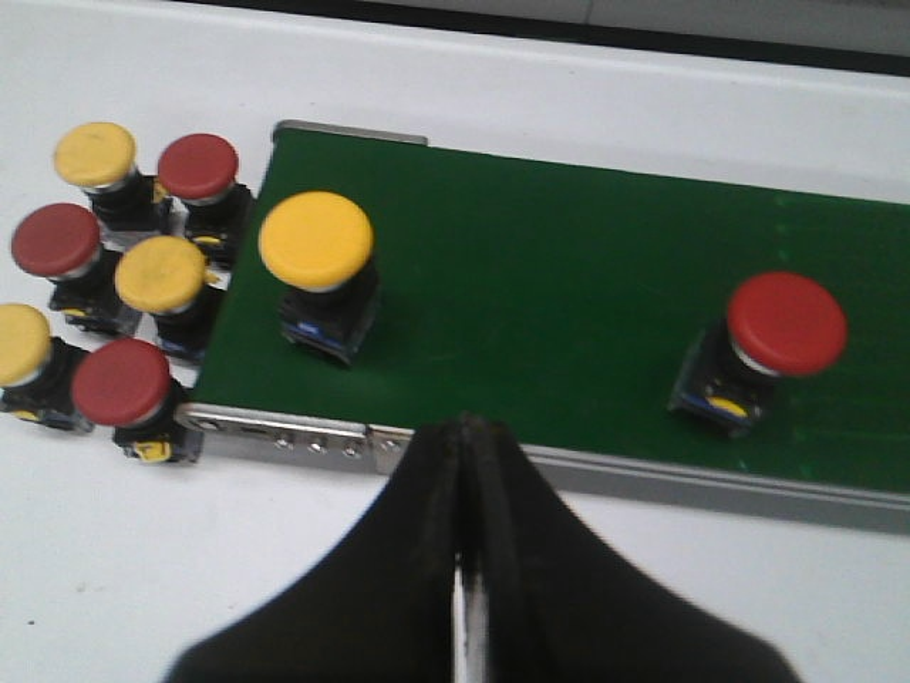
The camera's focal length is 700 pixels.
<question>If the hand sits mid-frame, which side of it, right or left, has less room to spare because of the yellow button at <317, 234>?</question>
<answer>Left.</answer>
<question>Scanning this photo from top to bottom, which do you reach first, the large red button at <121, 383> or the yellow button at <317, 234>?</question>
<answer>The yellow button.</answer>
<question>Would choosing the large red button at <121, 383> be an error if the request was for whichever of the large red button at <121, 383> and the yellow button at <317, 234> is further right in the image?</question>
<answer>Yes.</answer>
